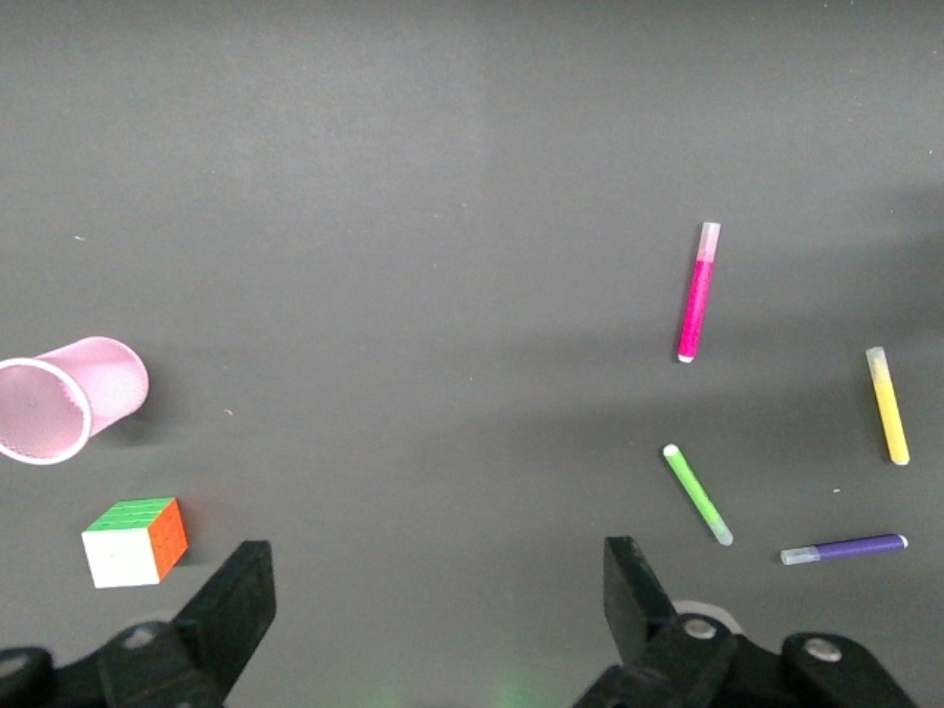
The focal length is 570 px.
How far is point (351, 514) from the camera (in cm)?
59.1
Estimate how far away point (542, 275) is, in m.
0.533
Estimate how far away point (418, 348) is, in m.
0.548
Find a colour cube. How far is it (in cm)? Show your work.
Location: (134, 540)
Edges: (130, 500), (140, 584)
Span in the image = √((140 − 130)² + (584 − 500)²) = 85 px
Real span ≈ 8.3 cm
Depth = focal length × real span ÷ span in the image = 570 × 8.3 ÷ 85 = 55.7 cm
